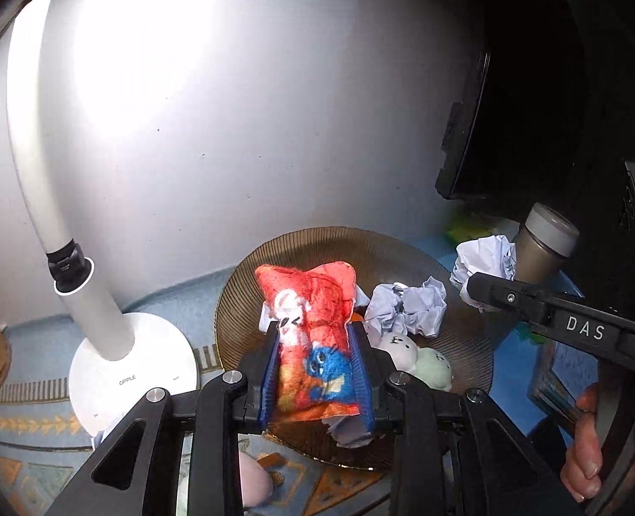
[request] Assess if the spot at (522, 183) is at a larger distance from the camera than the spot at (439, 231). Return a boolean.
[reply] false
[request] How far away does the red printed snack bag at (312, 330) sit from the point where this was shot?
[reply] 11.5 centimeters
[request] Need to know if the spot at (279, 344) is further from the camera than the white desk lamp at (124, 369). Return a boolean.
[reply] false
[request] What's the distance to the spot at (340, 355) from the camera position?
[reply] 10.8 centimeters
